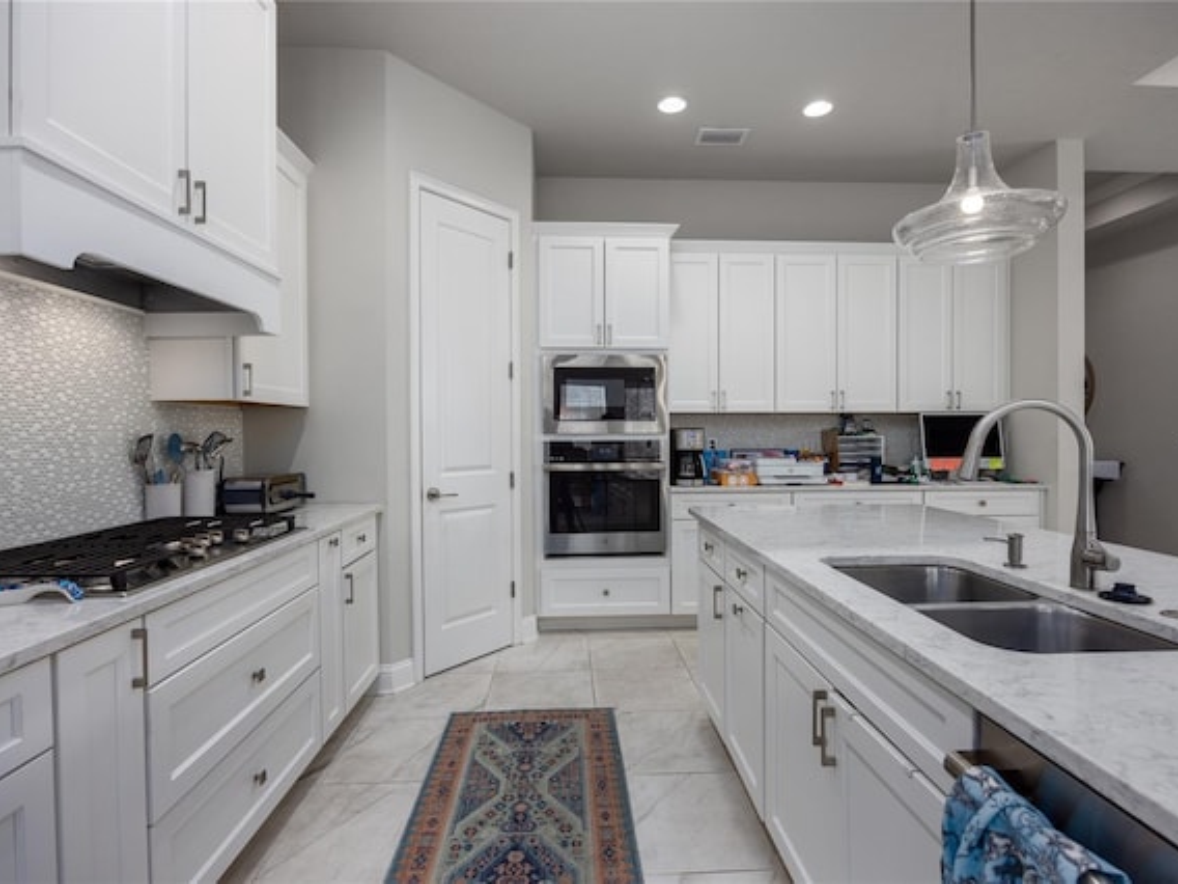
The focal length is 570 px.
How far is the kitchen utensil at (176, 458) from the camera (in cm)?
216.0
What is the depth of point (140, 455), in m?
2.018
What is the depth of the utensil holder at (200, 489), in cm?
218.4
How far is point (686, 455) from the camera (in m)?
3.826
